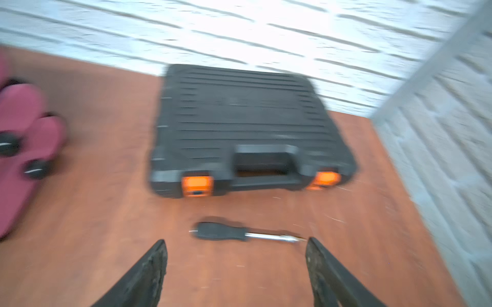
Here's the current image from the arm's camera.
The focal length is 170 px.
**Question:** Tell me how far into the scene the black knob at (36,170) sits, measured from the camera. (in mm)
**Answer:** 251 millimetres.

**Question:** Looking at the image, how far left or right of the fingertips is the black knob at (36,170)? (in mm)
**Answer:** 294 millimetres to the left.

